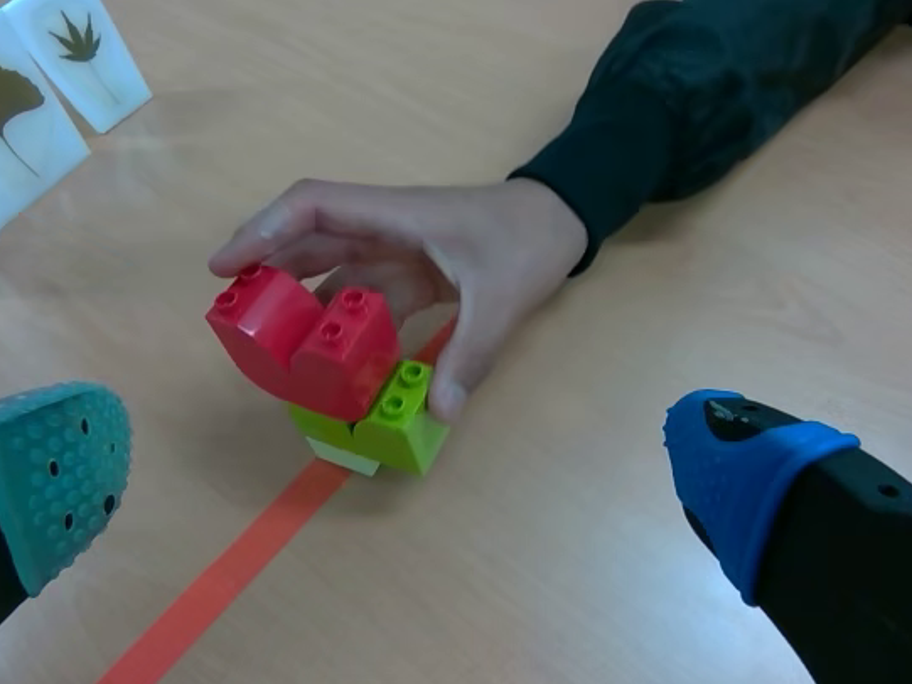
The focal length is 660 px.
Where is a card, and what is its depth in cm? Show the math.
Position in the image: (69, 34)
Endpoints: (47, 73), (116, 28)
Span in the image = √((116 - 47)² + (73 - 28)²) = 82 px
Real span ≈ 5.4 cm
Depth = focal length · real span / span in the image = 660 · 5.4 / 82 = 43.5 cm
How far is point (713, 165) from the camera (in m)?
0.36
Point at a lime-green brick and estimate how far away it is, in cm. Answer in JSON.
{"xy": [400, 435], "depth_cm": 26.1}
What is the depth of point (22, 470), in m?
0.09
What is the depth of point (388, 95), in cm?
45.5
